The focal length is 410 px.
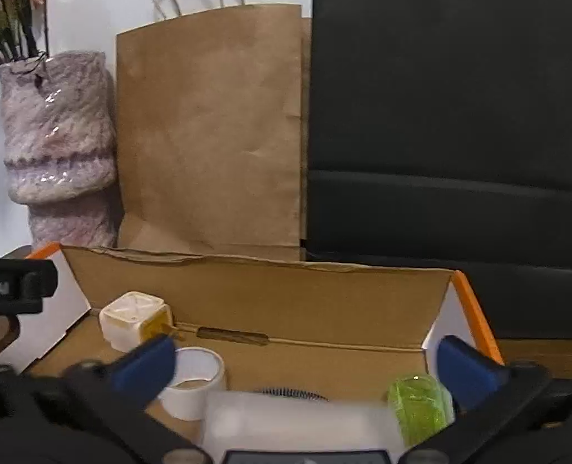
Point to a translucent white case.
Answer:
(296, 423)

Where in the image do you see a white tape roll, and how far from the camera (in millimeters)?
[195,382], 242 millimeters

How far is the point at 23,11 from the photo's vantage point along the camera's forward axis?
32.3cm

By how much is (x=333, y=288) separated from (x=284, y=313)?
43 mm

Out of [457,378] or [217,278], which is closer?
[457,378]

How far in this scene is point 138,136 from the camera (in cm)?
39.0

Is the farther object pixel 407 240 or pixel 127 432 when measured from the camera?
pixel 407 240

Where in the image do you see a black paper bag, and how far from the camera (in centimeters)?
(467, 117), 26.3 centimeters

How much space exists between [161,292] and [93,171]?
0.158 m

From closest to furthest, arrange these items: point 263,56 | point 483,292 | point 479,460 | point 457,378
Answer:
point 479,460 → point 457,378 → point 483,292 → point 263,56

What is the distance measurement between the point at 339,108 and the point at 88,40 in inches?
13.50

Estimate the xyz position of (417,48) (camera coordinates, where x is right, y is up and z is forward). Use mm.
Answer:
(90, 129, 258)

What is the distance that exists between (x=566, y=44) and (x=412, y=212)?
177 mm

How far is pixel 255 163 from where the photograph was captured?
351mm

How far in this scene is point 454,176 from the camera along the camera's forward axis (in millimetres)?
278

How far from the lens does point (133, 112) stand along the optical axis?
1.274 feet

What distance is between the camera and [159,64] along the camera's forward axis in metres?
0.364

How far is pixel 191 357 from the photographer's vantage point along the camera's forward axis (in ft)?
0.833

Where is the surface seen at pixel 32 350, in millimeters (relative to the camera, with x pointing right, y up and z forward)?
(-197, -90, 267)

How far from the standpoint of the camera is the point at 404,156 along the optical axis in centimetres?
28.3
